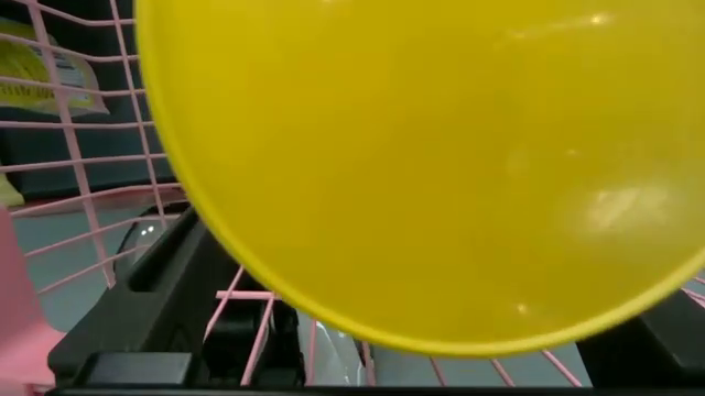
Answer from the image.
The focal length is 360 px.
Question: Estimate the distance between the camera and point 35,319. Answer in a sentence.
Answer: The estimated depth of point 35,319 from the camera is 0.166 m.

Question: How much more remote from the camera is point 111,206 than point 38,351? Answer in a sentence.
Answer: The range offset of point 111,206 beyond point 38,351 is 0.224 m.

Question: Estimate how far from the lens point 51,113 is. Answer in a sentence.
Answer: Judging by eye, point 51,113 is 0.321 m from the camera.

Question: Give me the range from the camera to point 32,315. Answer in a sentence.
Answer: Seen from the camera, point 32,315 lies at a depth of 0.165 m.

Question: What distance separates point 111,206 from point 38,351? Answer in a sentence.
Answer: The real-world distance between point 111,206 and point 38,351 is approximately 0.260 m.

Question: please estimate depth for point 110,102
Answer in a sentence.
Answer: The image puts point 110,102 at a depth of 0.345 m.

